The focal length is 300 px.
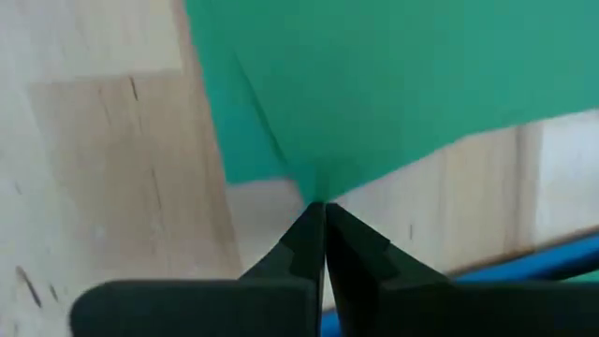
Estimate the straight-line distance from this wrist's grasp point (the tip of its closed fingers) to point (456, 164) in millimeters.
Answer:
56

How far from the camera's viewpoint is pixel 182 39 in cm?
9.2

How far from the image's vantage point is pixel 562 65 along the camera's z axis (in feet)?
0.386

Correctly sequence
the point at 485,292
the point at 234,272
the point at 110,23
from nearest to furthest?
the point at 485,292
the point at 110,23
the point at 234,272

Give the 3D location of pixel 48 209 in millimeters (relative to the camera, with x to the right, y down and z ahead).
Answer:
(-78, 12, 94)

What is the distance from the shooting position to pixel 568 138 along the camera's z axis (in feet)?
0.412

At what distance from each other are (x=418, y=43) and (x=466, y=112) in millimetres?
32

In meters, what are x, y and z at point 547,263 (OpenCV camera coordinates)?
(0.112, 0.042, 0.135)

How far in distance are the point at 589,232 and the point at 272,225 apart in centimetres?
14.5

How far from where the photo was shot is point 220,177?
10.2 centimetres

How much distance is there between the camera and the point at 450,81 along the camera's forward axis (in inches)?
4.34

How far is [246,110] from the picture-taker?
3.91 inches

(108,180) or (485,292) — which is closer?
(485,292)

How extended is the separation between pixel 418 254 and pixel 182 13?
0.396 ft

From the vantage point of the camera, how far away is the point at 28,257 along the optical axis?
96mm

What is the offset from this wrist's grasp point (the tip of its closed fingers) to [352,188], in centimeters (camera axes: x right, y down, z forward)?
(0.9, -1.1, 0.3)

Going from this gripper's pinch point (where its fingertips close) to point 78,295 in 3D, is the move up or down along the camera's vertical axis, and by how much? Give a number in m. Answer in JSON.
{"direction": "down", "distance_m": 0.024}

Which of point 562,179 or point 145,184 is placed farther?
point 562,179

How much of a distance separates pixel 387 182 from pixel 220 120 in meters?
0.064

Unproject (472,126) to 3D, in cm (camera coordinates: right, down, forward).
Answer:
(6.7, -1.6, 11.6)

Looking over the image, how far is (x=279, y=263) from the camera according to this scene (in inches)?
2.53

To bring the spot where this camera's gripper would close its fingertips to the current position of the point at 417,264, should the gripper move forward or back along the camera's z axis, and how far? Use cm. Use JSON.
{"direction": "back", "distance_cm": 4.5}

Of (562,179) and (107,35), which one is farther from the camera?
(562,179)

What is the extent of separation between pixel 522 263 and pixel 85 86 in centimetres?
17.9

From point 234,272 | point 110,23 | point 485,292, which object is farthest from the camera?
point 234,272

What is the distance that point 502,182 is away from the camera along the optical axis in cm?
12.4

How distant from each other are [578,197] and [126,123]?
0.183 m
